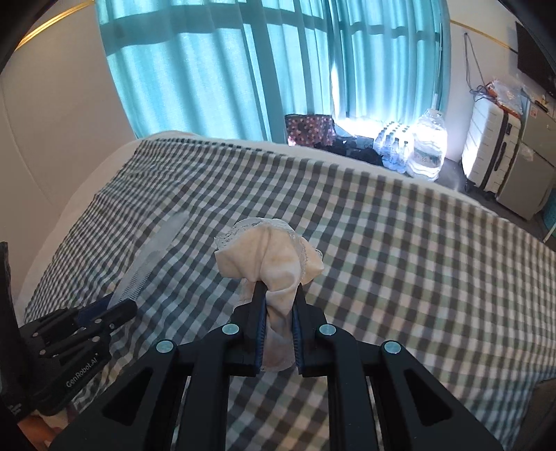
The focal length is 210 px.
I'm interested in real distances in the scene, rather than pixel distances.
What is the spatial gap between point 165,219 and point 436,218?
0.306m

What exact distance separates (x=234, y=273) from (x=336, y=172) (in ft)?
0.552

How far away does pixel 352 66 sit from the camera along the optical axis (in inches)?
48.80

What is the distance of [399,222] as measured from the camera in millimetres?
178

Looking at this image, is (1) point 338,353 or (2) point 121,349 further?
(2) point 121,349

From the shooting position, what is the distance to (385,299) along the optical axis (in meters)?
0.146

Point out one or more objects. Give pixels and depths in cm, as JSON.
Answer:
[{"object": "cream cloth", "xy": [271, 264], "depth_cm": 10.4}]

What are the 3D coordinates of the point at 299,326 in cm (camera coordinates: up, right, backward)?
(-3.8, 0.9, -8.0)

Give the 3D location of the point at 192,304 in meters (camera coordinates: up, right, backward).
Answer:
(-0.063, -0.075, -0.172)

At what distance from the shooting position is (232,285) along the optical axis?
17.7 centimetres

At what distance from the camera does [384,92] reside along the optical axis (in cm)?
125.5

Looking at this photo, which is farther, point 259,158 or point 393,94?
point 393,94

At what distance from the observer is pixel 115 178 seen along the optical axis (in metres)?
0.357

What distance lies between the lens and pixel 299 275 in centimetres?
11.2

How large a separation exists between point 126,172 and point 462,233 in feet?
1.818

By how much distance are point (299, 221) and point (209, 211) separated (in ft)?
0.352

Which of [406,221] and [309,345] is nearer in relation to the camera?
[309,345]

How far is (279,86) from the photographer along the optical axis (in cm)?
97.1
